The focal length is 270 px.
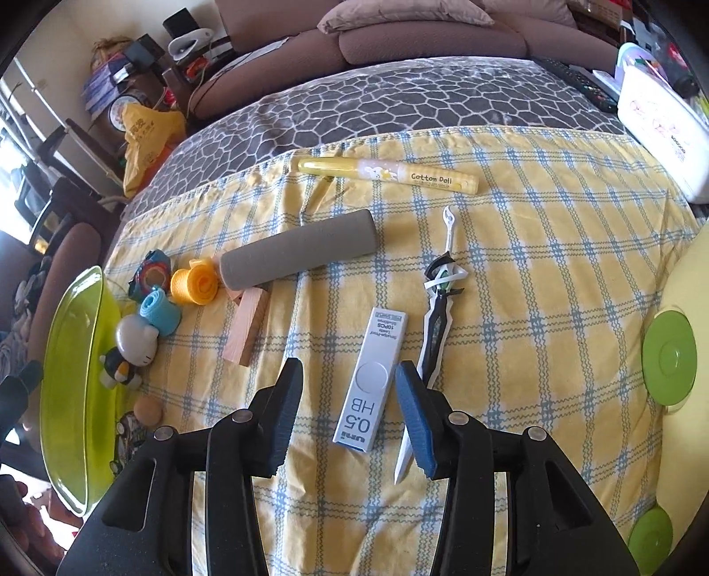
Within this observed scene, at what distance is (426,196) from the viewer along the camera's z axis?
0.181 metres

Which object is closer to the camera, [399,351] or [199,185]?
[399,351]

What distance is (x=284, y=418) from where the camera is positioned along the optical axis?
3.23 inches

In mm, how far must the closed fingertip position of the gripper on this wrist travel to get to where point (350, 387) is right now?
11

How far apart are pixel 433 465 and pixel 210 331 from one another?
0.171 m

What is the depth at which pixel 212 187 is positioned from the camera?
0.884 ft

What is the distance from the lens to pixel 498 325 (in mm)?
130

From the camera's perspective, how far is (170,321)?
183 mm

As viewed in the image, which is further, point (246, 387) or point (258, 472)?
point (246, 387)

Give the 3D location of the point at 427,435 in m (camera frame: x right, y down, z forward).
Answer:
(0.023, 0.041, 0.070)

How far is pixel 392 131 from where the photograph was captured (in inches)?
8.99

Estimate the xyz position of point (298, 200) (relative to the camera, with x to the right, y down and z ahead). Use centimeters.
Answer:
(-4.0, -7.6, 20.8)

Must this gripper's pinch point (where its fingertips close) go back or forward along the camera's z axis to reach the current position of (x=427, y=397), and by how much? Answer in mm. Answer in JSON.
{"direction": "back", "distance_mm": 42}

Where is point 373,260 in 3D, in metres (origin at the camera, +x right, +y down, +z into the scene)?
(0.016, -0.021, 0.168)

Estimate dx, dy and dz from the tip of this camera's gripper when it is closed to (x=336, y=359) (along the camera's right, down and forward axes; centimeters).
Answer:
(-0.7, -0.1, 1.8)

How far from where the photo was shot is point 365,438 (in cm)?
12.0

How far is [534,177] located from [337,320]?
0.606ft

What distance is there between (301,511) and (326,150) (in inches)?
10.98

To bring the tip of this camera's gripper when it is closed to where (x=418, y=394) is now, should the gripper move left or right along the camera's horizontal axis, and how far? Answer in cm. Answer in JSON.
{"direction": "right", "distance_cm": 2.3}

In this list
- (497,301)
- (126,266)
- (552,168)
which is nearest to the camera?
(497,301)

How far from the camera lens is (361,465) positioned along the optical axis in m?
0.118

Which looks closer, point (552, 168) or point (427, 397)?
point (427, 397)

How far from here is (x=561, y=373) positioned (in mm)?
107

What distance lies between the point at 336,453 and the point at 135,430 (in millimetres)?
158

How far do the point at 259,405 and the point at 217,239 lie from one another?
0.186 meters

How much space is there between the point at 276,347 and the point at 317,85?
402mm

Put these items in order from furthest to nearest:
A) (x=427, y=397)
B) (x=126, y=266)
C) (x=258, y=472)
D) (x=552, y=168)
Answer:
1. (x=126, y=266)
2. (x=552, y=168)
3. (x=427, y=397)
4. (x=258, y=472)
